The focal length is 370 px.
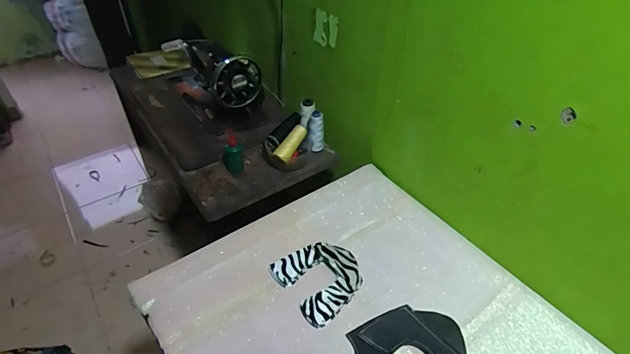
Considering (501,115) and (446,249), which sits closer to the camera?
(501,115)

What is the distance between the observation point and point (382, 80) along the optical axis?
33.87 inches

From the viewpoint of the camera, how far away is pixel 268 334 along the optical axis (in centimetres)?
63.5

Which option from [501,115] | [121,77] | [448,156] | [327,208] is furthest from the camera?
[121,77]

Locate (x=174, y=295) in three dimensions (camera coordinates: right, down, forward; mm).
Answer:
(-257, 216, 681)

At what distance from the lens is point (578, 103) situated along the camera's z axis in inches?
20.50

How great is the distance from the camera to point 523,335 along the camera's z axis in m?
0.641

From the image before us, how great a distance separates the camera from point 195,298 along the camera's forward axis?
2.237 feet

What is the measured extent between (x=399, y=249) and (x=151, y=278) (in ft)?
1.601

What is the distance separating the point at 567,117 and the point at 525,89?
76mm

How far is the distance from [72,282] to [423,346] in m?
1.409

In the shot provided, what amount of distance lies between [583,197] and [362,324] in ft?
1.323

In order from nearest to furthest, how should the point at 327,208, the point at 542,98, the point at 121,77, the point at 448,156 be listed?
the point at 542,98 < the point at 448,156 < the point at 327,208 < the point at 121,77

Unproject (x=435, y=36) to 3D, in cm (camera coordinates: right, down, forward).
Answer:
(22.4, -26.1, 69.1)

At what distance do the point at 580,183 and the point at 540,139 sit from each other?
0.281 feet

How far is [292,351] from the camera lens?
616mm

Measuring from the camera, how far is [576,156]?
0.546m

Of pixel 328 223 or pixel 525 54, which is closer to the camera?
pixel 525 54

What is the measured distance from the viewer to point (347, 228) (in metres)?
0.816

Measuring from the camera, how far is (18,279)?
150.0 centimetres

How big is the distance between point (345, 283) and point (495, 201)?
31.7 centimetres

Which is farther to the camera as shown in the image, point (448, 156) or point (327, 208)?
point (327, 208)

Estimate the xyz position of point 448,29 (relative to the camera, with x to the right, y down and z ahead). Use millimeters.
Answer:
(236, -262, 661)
